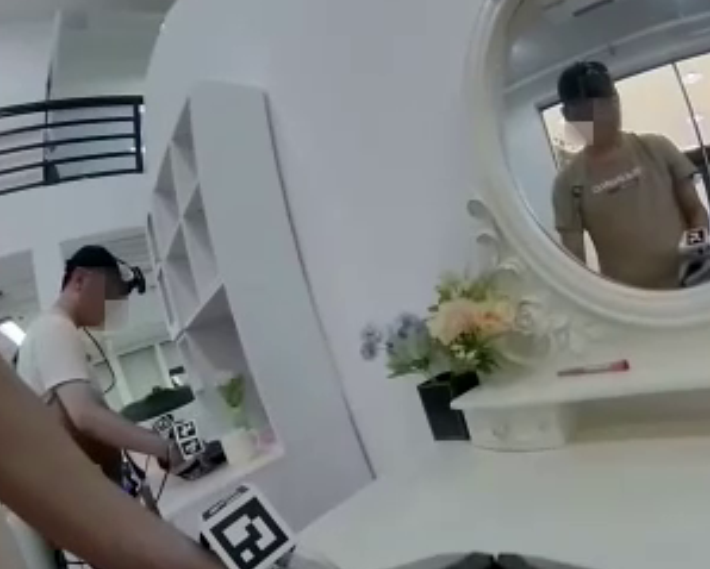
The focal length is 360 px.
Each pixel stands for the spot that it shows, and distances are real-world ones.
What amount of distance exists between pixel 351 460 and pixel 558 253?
0.946 meters

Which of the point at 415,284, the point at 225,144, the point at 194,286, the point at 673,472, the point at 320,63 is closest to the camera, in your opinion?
the point at 673,472

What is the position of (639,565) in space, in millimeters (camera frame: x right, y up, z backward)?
(218, -228, -170)

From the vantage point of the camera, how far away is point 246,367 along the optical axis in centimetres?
172.1

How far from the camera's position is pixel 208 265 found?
54.22 inches

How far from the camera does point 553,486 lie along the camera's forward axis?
13.51 inches

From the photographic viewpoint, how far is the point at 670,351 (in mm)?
363

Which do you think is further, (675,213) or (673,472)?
(675,213)

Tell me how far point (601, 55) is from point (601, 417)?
1.934 ft

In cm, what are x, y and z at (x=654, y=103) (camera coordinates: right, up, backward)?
(40.9, 30.7, -41.1)

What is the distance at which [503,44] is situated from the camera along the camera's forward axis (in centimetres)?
56.9

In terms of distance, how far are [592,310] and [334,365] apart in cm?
86.9

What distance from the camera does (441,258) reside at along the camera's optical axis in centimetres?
75.1

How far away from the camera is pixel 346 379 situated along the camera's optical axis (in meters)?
1.152

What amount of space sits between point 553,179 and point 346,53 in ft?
2.258

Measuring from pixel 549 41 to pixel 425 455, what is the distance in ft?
2.528

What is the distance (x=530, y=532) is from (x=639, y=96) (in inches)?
25.04

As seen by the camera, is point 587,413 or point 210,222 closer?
point 587,413

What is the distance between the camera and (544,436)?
1.439ft

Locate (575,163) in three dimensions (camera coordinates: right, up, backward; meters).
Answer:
(0.333, 0.215, -0.511)

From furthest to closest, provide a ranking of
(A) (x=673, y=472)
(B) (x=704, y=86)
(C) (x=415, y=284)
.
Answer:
1. (C) (x=415, y=284)
2. (B) (x=704, y=86)
3. (A) (x=673, y=472)

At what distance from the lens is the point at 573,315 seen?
1.625 ft
